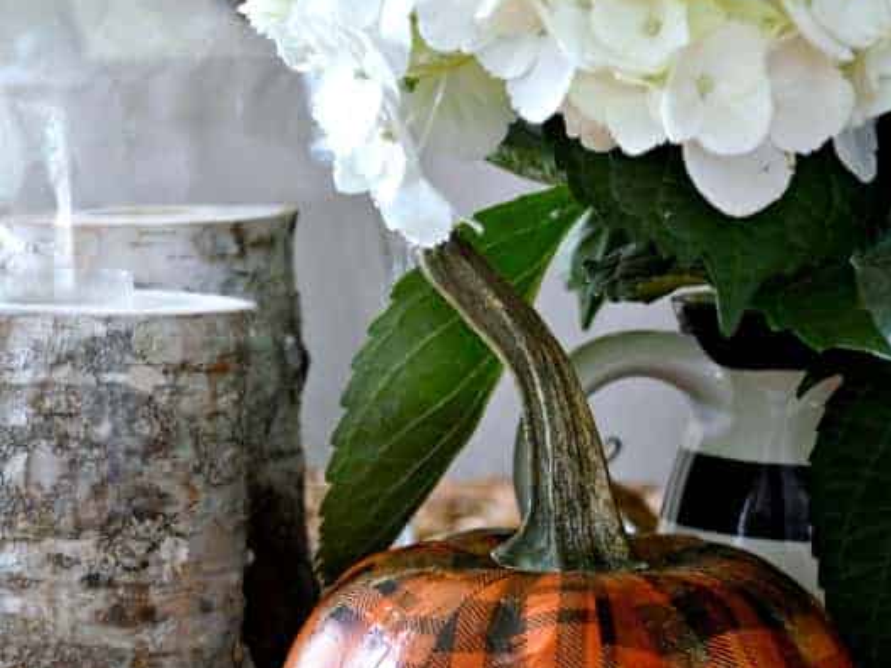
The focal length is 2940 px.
The object referred to as the pumpkin stem near (552, 421) is roughly 7.7 cm long.
